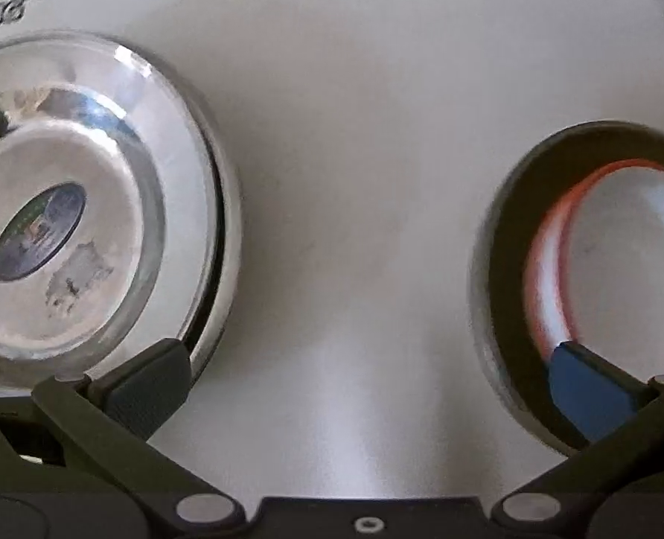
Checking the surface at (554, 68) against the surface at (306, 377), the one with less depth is the surface at (306, 377).
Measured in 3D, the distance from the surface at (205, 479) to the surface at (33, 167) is 0.143 metres.
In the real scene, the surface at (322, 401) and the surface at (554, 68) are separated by 0.188 metres, point to point.
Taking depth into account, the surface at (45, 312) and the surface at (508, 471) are 0.194 metres apart.
